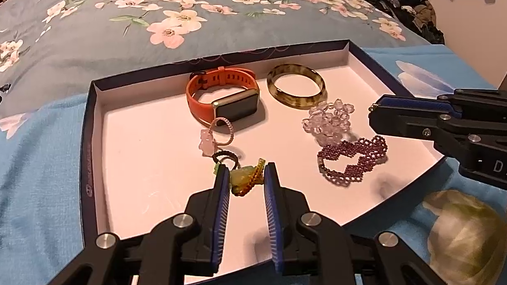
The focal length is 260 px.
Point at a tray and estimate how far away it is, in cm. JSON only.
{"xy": [144, 163], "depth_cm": 18.4}
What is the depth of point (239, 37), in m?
0.47
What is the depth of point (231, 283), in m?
0.12
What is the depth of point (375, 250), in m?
0.06
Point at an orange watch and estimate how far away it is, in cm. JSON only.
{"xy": [239, 105], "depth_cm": 21.4}
